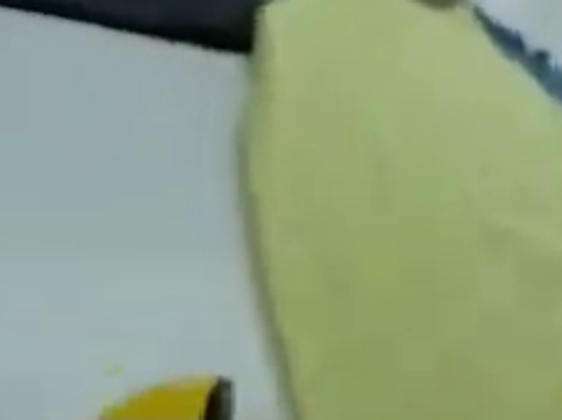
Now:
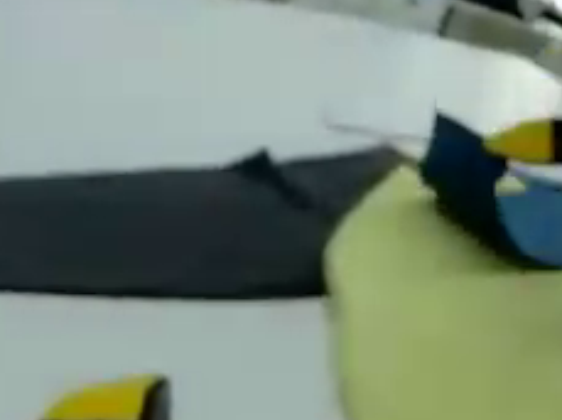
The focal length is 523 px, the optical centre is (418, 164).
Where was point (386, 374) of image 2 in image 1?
[298, 151]
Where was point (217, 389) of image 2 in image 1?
[104, 127]
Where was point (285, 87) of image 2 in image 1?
out of view
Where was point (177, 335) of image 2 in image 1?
[77, 63]
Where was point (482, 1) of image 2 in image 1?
out of view
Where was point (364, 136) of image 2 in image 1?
out of view
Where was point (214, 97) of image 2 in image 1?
out of view
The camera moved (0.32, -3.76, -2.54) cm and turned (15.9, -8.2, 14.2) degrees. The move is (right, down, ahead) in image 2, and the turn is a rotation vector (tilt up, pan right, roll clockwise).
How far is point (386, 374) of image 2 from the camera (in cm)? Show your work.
Same point in image 1: (298, 151)
Lens distortion: too large to triangulate
Depth by eye ~ 23.0 cm
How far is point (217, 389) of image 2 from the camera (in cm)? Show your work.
Same point in image 1: (104, 127)
Lens distortion: too large to triangulate
Depth by eye ~ 19.7 cm
